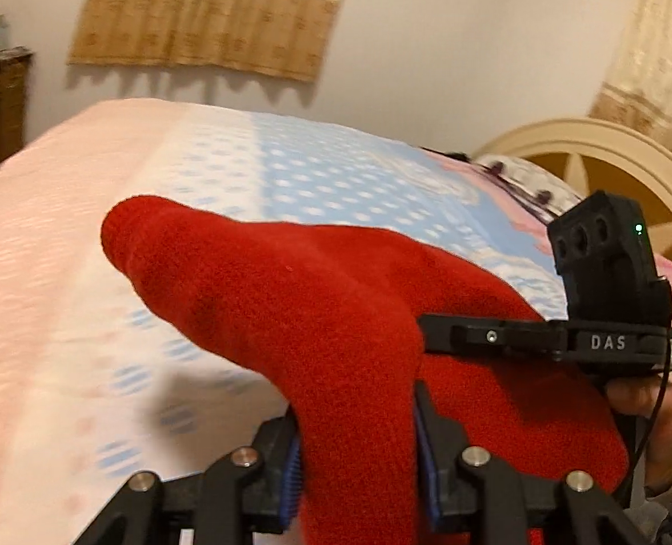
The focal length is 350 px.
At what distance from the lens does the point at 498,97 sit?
176.0 centimetres

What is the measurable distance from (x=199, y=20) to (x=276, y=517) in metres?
1.918

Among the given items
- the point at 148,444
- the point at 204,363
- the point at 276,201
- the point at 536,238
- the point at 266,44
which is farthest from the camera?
the point at 266,44

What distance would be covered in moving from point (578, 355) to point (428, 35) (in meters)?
2.229

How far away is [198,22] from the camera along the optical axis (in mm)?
1298

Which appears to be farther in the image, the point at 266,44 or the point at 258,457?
the point at 266,44

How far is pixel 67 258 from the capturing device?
0.929 ft

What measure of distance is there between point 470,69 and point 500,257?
1941 mm

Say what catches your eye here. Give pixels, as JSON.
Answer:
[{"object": "bed", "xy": [28, 313]}]

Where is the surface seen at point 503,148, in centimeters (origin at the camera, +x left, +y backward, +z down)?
(-86.3, -159.9, -66.8)

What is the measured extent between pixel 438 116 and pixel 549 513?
2.400 meters

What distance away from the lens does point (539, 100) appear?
1475mm

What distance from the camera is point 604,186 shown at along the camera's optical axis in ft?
3.456

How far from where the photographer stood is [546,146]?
4.368 feet

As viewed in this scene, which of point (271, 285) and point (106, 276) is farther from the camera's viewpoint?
point (106, 276)

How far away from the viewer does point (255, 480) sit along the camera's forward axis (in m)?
0.069

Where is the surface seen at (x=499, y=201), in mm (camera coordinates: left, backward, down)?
(-505, -994, -232)

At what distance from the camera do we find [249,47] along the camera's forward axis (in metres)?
1.475
